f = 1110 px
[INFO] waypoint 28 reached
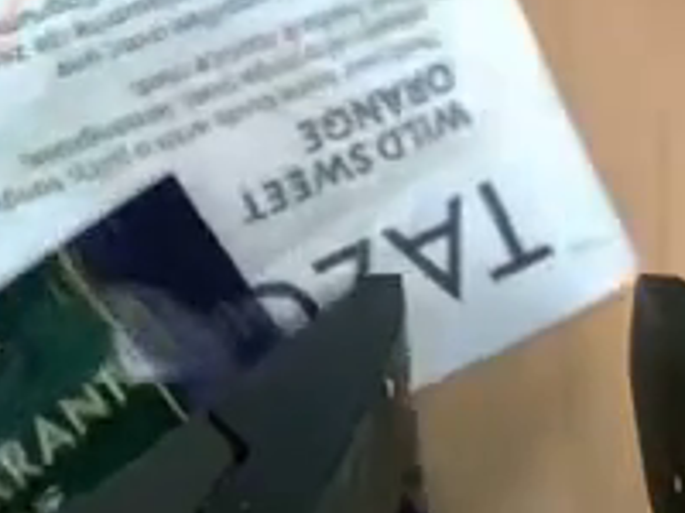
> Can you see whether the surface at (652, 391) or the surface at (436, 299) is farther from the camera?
The surface at (436, 299).
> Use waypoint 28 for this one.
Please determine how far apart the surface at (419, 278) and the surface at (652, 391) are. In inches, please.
About 1.3 inches.
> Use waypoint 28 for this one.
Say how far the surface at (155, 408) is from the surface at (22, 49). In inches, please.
About 1.5 inches.
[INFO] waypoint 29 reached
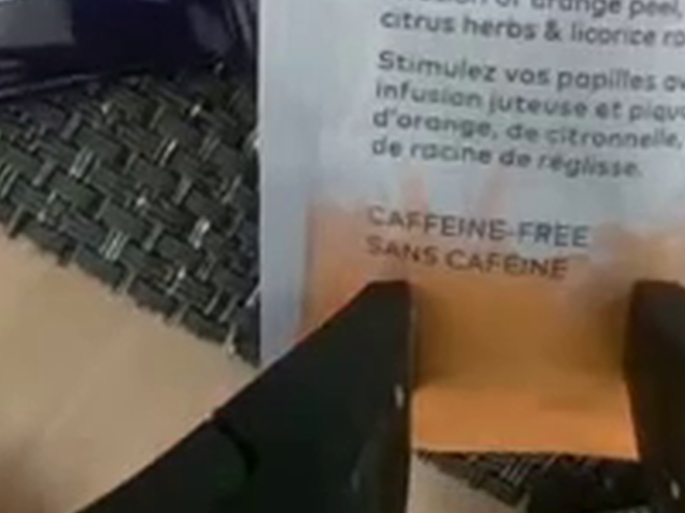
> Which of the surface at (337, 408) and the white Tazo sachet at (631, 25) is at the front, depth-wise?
The surface at (337, 408).
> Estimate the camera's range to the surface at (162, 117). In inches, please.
About 4.2 inches.
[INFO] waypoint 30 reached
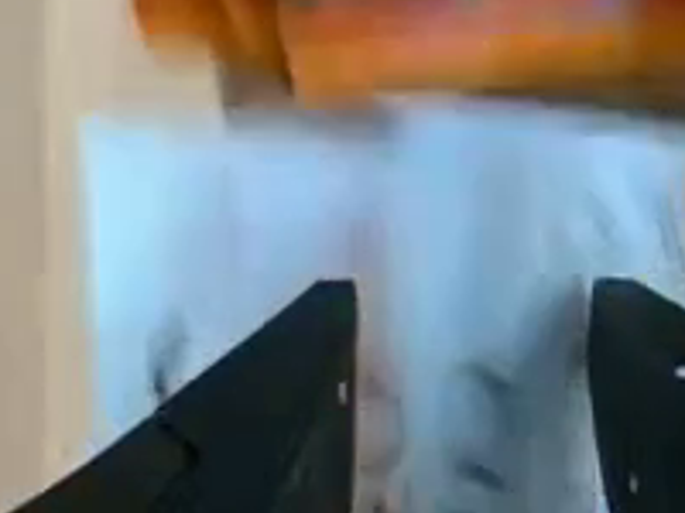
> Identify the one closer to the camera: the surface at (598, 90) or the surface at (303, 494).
The surface at (303, 494).
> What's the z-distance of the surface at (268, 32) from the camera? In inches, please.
About 5.2 inches.
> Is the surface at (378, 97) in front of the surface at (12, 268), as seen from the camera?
Yes.
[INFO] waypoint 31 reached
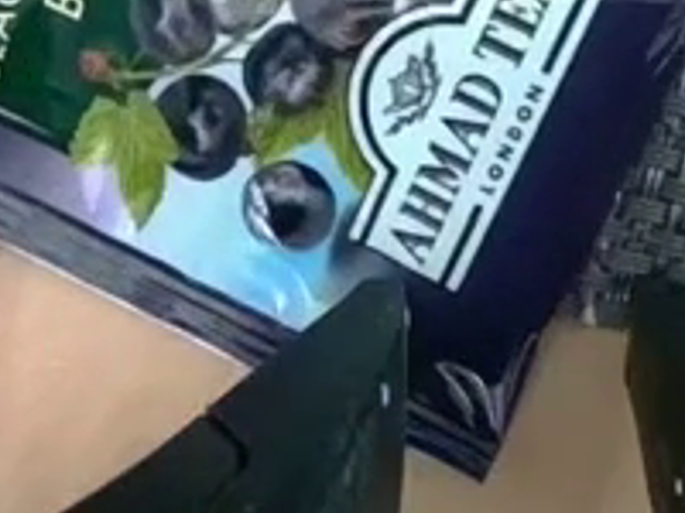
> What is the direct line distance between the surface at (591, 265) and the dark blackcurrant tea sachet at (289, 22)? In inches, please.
About 1.6 inches.
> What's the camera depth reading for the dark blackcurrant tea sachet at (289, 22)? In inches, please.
About 4.4 inches.
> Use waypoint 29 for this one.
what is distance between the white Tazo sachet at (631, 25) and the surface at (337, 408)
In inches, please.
About 2.0 inches.
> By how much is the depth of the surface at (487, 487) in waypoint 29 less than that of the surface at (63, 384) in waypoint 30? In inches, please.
3.3 inches.
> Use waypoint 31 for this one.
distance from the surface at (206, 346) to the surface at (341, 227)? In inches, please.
About 0.8 inches.
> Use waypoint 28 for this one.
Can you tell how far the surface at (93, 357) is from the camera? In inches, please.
About 4.4 inches.
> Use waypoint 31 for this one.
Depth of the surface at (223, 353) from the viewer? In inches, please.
About 4.6 inches.
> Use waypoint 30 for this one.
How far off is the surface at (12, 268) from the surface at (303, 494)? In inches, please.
About 5.7 inches.
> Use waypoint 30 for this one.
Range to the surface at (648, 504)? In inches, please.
About 4.1 inches.
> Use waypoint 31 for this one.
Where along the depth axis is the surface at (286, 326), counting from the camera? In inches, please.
About 4.5 inches.
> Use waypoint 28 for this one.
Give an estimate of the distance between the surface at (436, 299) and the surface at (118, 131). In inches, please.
About 1.5 inches.
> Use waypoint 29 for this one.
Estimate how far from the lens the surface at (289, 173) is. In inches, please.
About 4.3 inches.
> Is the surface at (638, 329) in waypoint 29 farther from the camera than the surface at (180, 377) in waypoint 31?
No.
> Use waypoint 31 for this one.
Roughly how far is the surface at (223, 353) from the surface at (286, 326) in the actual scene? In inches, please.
About 0.3 inches.
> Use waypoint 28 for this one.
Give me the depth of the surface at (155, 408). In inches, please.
About 4.4 inches.
